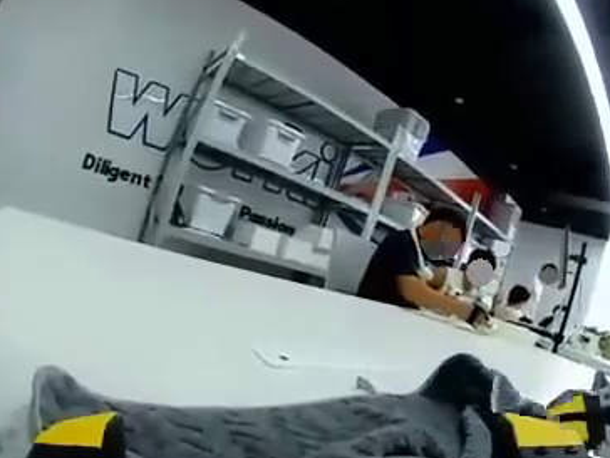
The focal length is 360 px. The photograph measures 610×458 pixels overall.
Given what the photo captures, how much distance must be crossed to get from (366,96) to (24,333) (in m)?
3.63

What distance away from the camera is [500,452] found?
0.255ft

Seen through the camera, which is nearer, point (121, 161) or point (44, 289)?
point (44, 289)

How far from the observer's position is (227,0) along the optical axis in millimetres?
2429

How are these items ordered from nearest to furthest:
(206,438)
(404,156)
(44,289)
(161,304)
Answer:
(206,438)
(44,289)
(161,304)
(404,156)

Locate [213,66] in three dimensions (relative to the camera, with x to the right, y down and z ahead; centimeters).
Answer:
(-65.0, -115.7, 226.3)

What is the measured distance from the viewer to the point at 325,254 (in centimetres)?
255.4

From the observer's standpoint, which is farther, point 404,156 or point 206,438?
point 404,156

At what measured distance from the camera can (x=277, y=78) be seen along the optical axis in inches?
85.45

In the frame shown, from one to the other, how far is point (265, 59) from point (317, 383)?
287.7 centimetres

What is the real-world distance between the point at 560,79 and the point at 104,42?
3.63 meters

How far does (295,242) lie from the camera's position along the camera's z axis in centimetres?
251.7

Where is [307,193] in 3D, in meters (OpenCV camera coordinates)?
(0.020, -0.317, 3.175)

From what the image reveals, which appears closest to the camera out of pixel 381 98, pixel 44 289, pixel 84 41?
pixel 44 289

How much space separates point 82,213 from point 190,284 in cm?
205.3

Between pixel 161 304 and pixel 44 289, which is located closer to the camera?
pixel 44 289

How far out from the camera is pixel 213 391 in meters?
0.28

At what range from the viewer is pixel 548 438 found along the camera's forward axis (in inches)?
2.75

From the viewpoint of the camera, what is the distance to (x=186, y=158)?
1905 mm

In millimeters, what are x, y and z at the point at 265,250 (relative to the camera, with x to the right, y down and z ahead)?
(-273, 149, 2434)

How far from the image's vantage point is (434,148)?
431.1cm

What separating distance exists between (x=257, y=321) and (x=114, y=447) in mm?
481

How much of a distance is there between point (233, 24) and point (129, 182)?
1495 mm
